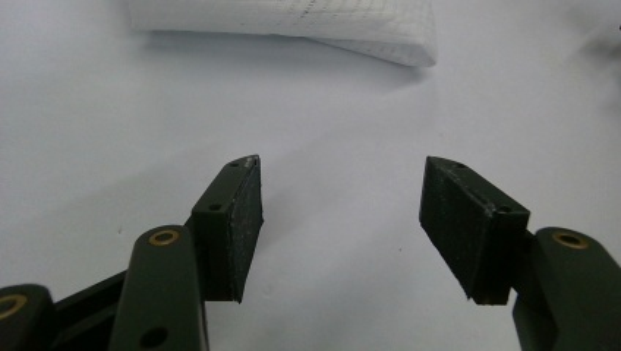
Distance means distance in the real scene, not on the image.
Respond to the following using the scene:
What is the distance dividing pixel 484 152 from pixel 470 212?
13.2cm

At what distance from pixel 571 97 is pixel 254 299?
274 millimetres

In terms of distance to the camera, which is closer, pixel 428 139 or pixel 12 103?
pixel 12 103

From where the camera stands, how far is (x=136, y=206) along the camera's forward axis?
123 millimetres

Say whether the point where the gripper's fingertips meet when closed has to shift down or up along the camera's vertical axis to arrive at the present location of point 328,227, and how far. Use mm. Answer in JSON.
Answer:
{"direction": "down", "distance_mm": 21}

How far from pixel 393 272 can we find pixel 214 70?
0.128m

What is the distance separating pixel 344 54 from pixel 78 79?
132 mm

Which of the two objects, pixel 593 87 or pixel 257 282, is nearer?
pixel 257 282

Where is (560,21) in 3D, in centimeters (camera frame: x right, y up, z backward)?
(22.0, 13.7, -27.9)

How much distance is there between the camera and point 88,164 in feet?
0.406

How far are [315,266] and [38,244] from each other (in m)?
0.100

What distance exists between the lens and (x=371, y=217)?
0.492 ft

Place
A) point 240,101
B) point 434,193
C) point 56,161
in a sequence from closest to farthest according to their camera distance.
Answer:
point 434,193 → point 56,161 → point 240,101

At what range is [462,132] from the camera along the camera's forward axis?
0.190 metres

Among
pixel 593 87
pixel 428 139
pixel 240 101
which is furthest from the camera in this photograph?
pixel 593 87

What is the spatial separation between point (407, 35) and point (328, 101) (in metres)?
0.056

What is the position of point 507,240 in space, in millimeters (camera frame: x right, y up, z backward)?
(44, -14, -70)

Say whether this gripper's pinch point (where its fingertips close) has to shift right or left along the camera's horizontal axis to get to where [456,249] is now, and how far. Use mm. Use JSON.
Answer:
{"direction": "right", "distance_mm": 28}

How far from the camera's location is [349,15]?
0.158m

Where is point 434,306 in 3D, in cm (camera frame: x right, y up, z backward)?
(5.6, -5.9, -14.3)

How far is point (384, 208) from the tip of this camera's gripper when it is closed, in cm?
5.1

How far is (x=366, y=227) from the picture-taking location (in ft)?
0.483

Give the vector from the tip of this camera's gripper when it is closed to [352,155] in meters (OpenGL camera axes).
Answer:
(0.011, 0.012, -0.048)

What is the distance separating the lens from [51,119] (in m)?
0.126

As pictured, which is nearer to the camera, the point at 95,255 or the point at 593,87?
the point at 95,255

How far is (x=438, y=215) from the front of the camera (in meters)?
0.091

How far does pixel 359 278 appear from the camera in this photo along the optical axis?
0.137m
